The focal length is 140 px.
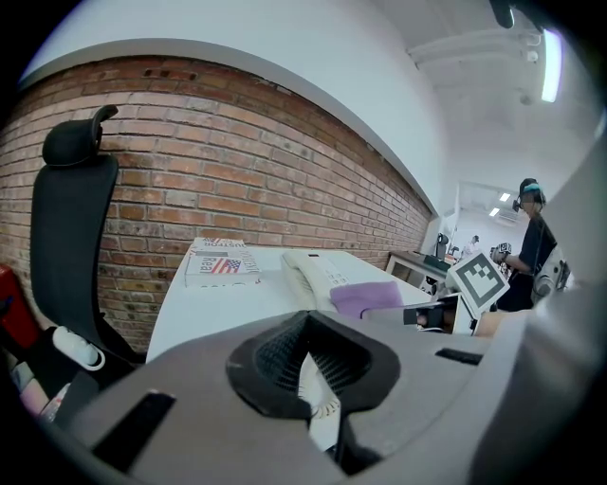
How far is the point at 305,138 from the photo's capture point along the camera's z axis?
0.571 meters

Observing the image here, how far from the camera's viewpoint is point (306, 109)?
1.709 ft

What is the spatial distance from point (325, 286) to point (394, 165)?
3.519 feet

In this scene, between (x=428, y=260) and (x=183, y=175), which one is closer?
(x=183, y=175)

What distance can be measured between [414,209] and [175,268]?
2.117 m

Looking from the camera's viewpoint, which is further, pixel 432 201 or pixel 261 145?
pixel 432 201

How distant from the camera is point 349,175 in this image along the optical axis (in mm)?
765

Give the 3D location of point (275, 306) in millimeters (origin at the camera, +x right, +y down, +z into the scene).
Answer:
(-61, 135, 278)

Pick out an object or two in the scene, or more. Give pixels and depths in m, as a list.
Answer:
- phone [317,275]: 0.291 m
- cloth [366,296]: 0.193 m

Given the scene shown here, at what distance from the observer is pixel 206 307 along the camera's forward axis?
0.711 ft

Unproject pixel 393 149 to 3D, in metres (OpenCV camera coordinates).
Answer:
(0.537, -0.563, 0.704)

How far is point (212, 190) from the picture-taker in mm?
454

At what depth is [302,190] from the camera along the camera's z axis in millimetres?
644

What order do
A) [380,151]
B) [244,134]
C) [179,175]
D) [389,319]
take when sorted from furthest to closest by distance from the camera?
[380,151] → [244,134] → [179,175] → [389,319]

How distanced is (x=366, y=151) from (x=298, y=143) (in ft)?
1.620

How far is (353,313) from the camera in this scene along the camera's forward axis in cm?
19.4

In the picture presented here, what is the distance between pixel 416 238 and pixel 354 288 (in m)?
2.180

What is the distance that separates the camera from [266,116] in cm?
45.5
